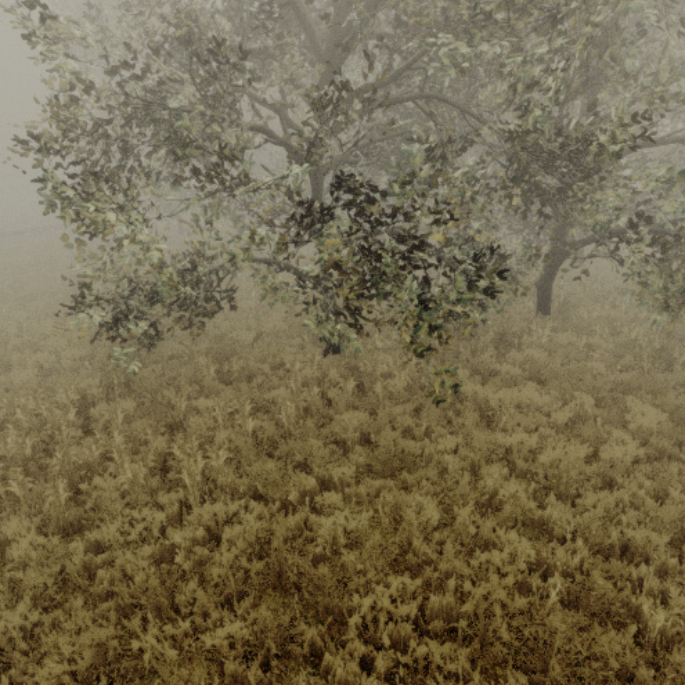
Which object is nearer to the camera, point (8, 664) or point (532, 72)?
point (8, 664)

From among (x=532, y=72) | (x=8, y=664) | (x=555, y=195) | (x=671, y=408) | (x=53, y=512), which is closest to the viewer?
(x=8, y=664)

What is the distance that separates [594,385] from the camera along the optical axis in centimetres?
929

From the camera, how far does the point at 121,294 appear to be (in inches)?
361

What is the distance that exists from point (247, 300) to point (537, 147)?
997cm

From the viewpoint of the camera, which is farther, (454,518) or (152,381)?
(152,381)

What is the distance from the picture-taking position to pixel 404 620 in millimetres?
4599

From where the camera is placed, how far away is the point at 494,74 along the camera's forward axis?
788 cm

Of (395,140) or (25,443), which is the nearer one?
(25,443)

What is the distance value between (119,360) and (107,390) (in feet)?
2.53

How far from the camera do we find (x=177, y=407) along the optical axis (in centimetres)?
837

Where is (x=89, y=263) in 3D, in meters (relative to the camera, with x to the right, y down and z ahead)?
(-5.18, -1.62, 9.07)

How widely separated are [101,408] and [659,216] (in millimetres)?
11713

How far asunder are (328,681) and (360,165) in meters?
11.2

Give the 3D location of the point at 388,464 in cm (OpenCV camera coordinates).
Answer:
(71, 189, 690)

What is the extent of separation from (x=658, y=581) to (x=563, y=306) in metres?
10.1

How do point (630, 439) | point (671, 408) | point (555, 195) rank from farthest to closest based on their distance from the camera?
point (555, 195)
point (671, 408)
point (630, 439)

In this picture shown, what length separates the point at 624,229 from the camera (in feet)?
32.6

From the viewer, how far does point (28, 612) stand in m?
4.64

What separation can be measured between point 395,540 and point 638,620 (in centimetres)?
259

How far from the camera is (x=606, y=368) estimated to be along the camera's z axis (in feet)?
30.9

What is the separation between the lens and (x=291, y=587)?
5.17 m

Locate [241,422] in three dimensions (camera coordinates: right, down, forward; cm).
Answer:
(-172, 137, 757)
